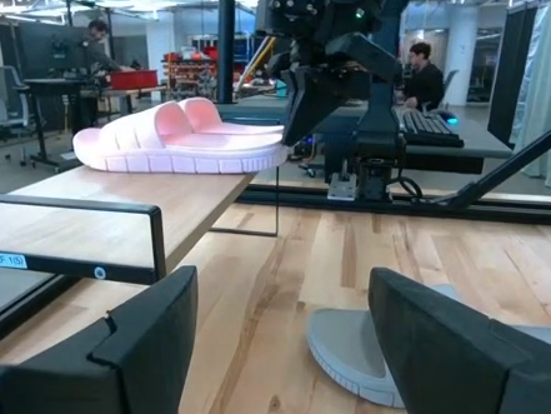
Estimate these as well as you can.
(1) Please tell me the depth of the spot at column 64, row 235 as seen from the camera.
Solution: 24.0 cm.
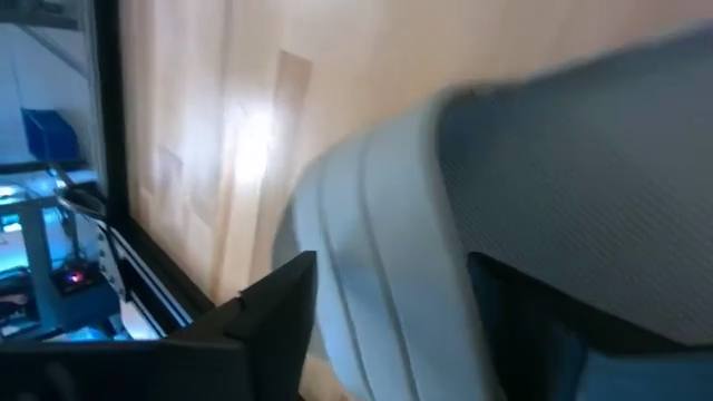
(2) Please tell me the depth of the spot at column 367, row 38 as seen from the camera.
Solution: 14.9 cm.
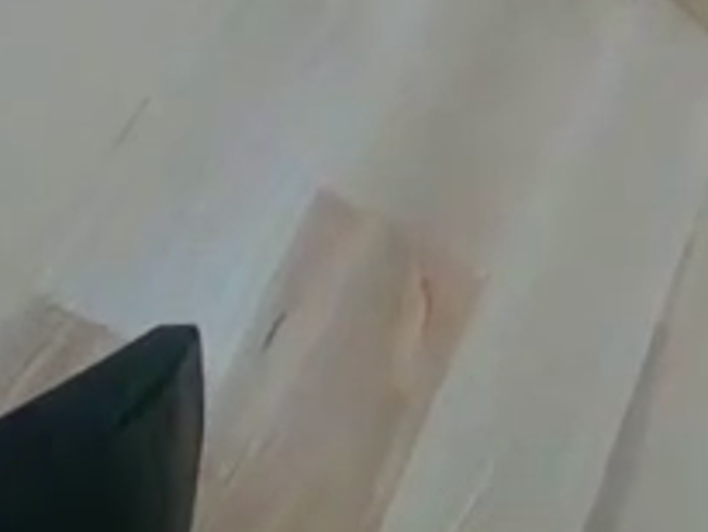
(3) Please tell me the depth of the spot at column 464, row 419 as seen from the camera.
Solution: 25.3 cm.
